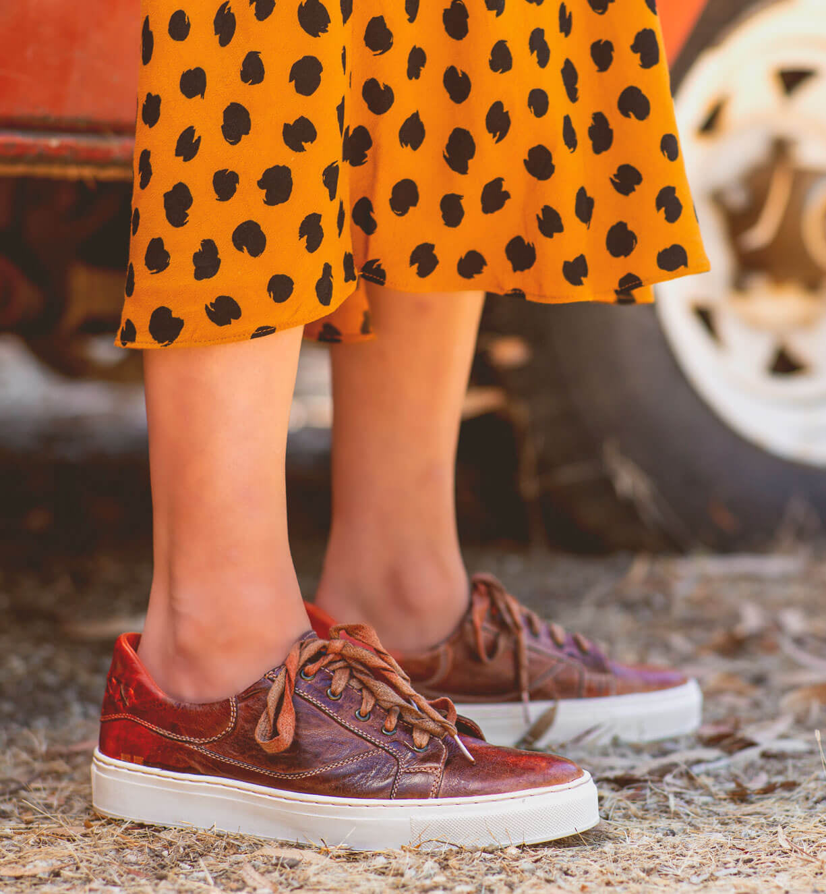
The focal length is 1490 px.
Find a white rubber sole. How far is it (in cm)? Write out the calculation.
Location: (338, 813)
Edge pixels: (92, 798), (595, 823)
Apparent size = √((595 - 92)² + (823 - 798)²) = 504 px
Actual size ≈ 26.7 cm
Distance from the camera = focal length × actual size / apparent size = 1490 × 26.7 / 504 = 78.9 cm
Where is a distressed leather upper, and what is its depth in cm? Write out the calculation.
Location: (313, 744)
Edge pixels: (102, 712), (578, 776)
Apparent size = √((578 - 102)² + (776 - 712)²) = 480 px
Actual size ≈ 25.7 cm
Distance from the camera = focal length × actual size / apparent size = 1490 × 25.7 / 480 = 79.8 cm
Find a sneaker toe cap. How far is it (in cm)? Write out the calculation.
Location: (504, 770)
Edge pixels: (445, 772), (580, 769)
Apparent size = √((580 - 445)² + (772 - 769)²) = 135 px
Actual size ≈ 7.2 cm
Distance from the camera = focal length × actual size / apparent size = 1490 × 7.2 / 135 = 79.5 cm
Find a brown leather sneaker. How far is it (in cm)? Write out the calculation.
Location: (324, 758)
Edge pixels: (102, 729), (595, 790)
Apparent size = √((595 - 102)² + (790 - 729)²) = 497 px
Actual size ≈ 26.6 cm
Distance from the camera = focal length × actual size / apparent size = 1490 × 26.6 / 497 = 79.7 cm
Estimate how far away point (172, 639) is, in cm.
82.6
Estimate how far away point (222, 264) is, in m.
0.764
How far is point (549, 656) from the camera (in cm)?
96.0
